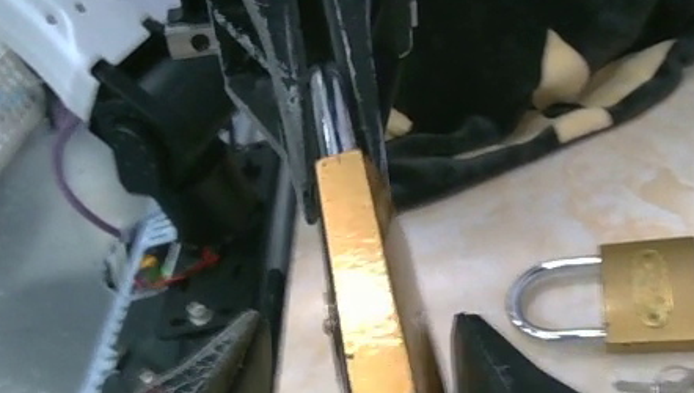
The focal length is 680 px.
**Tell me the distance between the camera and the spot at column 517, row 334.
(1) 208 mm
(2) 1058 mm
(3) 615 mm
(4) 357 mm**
(4) 357 mm

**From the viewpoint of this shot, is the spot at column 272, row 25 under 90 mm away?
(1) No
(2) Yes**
(1) No

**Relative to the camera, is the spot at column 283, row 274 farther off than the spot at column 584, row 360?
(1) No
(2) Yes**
(2) Yes

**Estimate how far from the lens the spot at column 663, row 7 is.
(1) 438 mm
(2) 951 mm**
(1) 438 mm

